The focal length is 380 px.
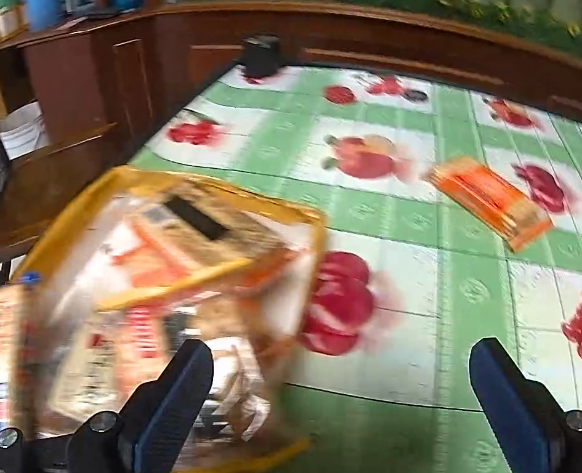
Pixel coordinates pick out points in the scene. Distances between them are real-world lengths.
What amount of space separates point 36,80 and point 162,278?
1.553 meters

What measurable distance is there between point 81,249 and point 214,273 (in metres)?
0.142

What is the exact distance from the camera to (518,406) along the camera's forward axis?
72mm

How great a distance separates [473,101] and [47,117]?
1.589m

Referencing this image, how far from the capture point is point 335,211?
0.319m

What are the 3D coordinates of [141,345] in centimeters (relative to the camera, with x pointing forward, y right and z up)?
(15.8, -6.9, -4.9)

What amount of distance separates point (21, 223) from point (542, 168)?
0.974m

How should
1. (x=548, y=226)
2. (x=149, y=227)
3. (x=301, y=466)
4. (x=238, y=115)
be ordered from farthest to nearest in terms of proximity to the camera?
1. (x=238, y=115)
2. (x=548, y=226)
3. (x=149, y=227)
4. (x=301, y=466)

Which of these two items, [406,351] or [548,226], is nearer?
[406,351]

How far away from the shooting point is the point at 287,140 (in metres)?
0.401

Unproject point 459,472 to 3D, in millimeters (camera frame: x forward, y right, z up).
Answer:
(167, 90, -132)

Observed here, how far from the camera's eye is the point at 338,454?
18.1 centimetres

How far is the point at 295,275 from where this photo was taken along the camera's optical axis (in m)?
0.220

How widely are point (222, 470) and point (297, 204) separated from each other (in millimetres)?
181

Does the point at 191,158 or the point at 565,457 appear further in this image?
the point at 191,158

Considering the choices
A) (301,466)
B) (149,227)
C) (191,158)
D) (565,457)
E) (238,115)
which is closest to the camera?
(565,457)

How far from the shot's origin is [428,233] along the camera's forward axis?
0.300 meters

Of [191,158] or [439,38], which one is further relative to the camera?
[439,38]

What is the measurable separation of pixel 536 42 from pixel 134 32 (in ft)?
4.489

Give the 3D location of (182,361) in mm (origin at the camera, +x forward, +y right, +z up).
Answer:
(101, -31, -35)

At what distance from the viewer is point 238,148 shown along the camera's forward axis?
389mm

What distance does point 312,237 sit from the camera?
0.249 m

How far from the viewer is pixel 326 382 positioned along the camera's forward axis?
0.213 meters
